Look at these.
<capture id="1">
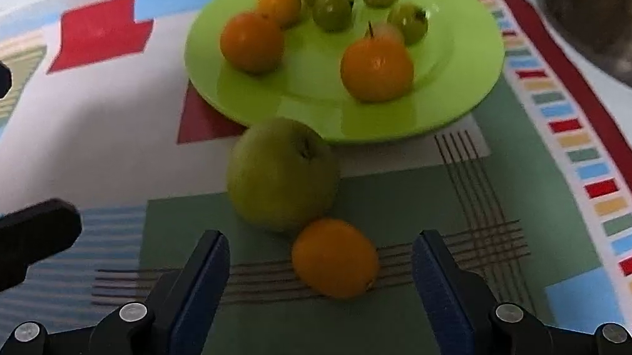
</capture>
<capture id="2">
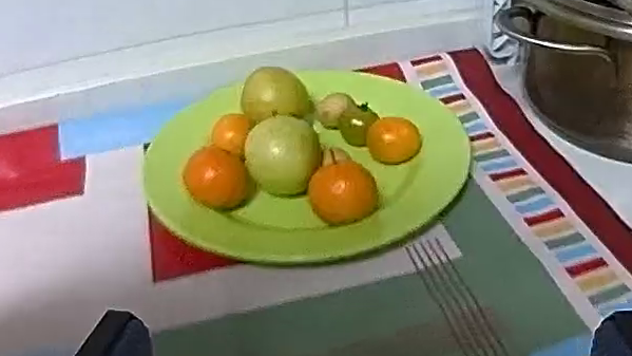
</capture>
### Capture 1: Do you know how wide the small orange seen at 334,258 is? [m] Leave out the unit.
0.036

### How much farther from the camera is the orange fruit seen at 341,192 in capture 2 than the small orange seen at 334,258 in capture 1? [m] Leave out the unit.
0.233

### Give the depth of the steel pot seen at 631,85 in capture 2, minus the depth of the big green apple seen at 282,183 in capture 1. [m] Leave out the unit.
0.261

